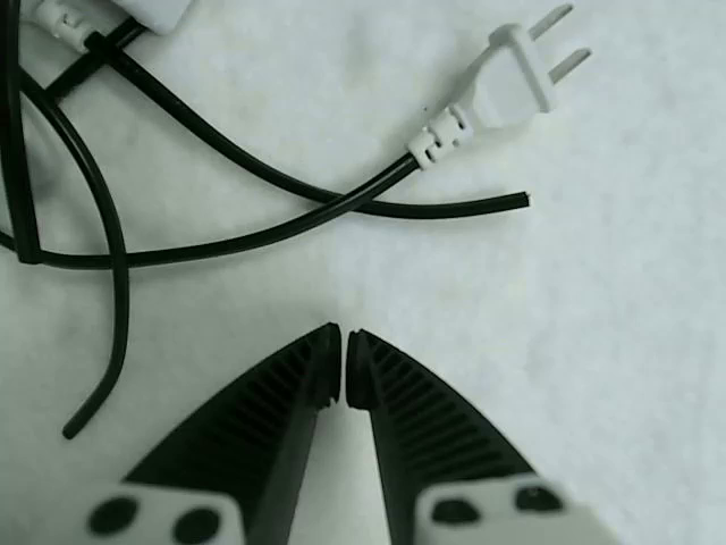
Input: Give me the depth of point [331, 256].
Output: 5.9in
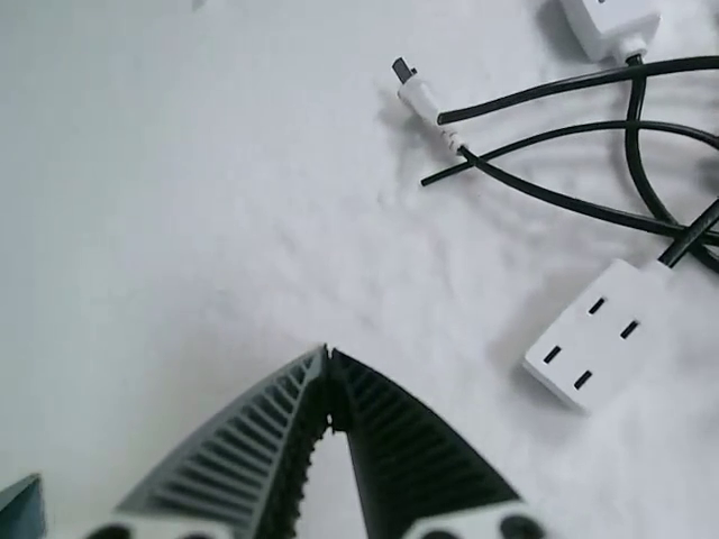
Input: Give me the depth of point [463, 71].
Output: 8.6in
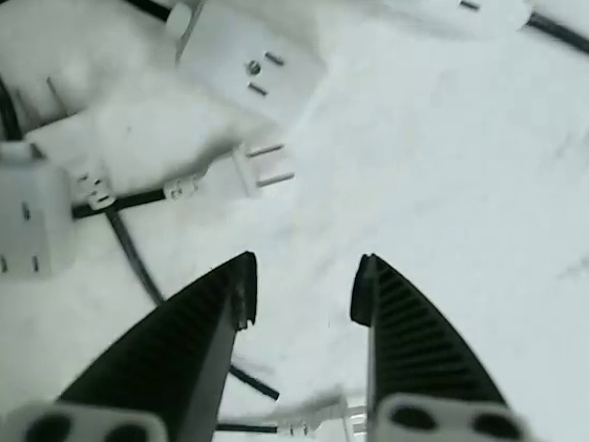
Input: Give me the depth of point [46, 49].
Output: 6.9in
